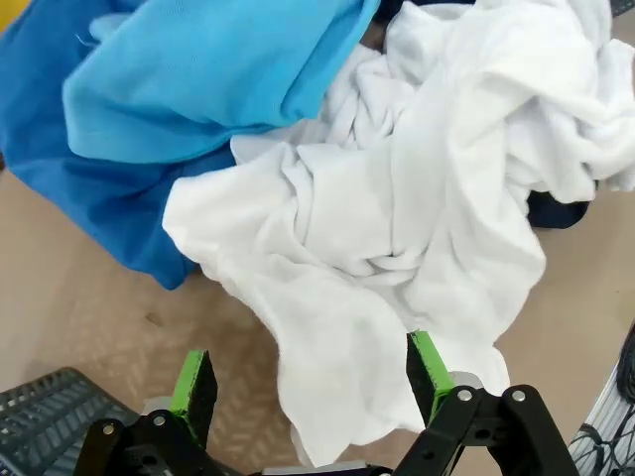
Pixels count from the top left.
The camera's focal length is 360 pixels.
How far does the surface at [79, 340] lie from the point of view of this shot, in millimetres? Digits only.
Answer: 221
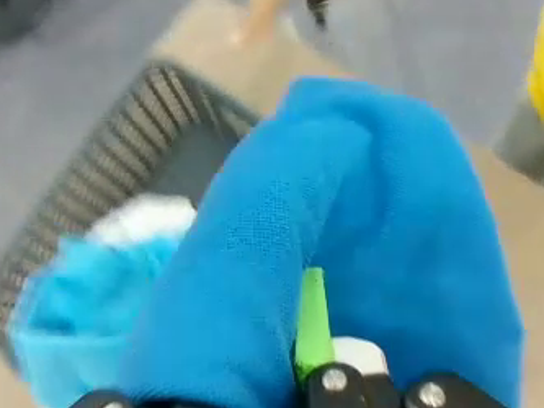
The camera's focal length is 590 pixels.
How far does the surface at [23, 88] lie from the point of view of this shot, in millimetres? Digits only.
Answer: 1755
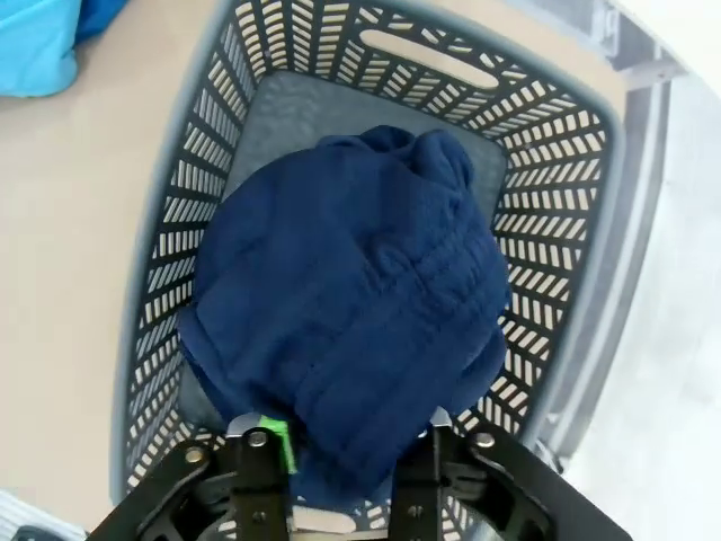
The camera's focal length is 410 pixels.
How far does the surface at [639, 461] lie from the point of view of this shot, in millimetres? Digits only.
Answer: 1058
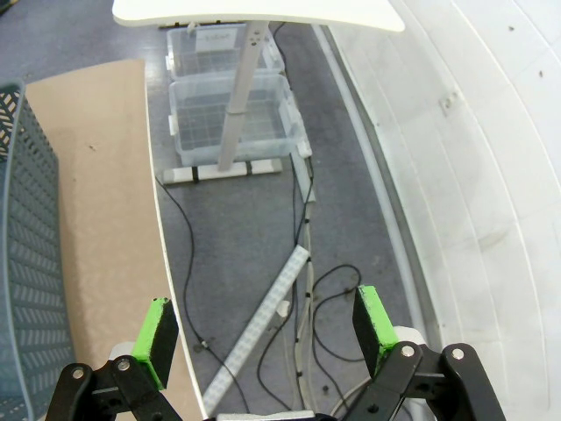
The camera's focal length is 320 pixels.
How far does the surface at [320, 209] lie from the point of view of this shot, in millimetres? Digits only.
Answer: 1380
